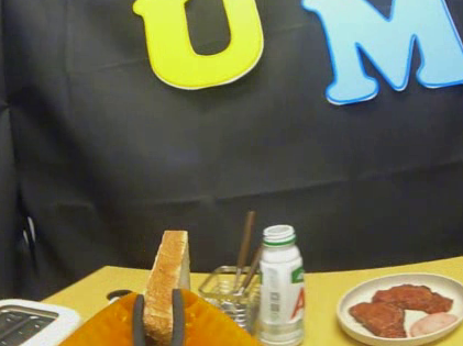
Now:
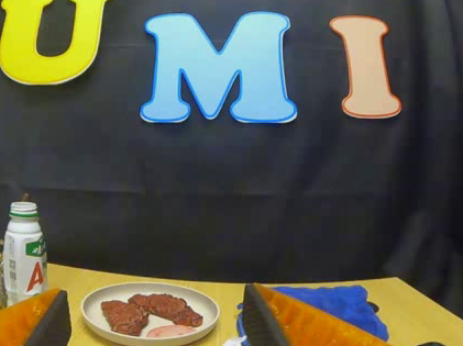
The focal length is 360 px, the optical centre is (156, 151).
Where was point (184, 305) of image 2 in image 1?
[430, 292]
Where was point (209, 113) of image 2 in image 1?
[398, 85]
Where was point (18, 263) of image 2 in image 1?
[281, 294]
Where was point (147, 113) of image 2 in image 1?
[335, 96]
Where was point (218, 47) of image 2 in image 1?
[385, 14]
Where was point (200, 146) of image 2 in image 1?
[394, 121]
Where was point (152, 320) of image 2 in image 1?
[408, 315]
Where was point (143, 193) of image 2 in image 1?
[354, 182]
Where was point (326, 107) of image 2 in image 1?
out of view
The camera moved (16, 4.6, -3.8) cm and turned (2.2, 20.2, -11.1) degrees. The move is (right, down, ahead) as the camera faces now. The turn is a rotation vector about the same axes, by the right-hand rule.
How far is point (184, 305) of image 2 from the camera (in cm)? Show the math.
Match in image 1: (430, 292)
Lens distortion: too large to triangulate
Depth ≈ 49.3 cm
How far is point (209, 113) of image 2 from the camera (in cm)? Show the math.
Match in image 1: (398, 85)
Lens distortion: too large to triangulate
Depth ≈ 78.6 cm
